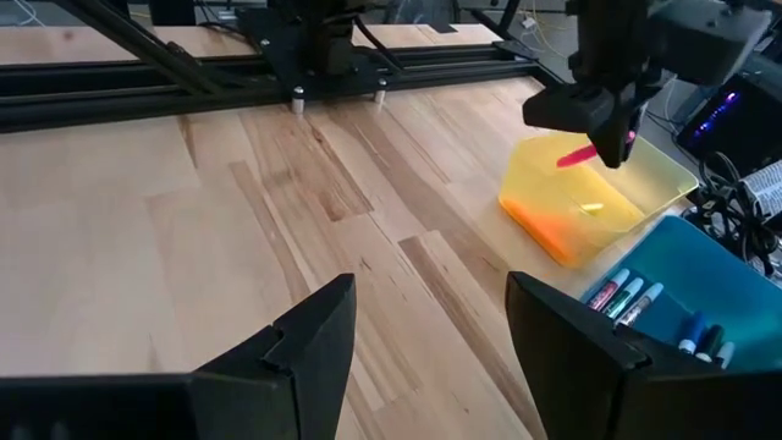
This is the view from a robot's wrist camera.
Question: how far is the teal marker @ (623, 298) off the gripper centerline, left or right?
Answer: Right by 19.0 centimeters

Question: I need the distance from the fingertips to the pink plastic marker @ (584, 153).
Answer: 35.5 centimeters

Question: From the tips of the fingers, how far forward along the approach axis is the teal marker @ (623, 298)?
Answer: 20.7 centimeters

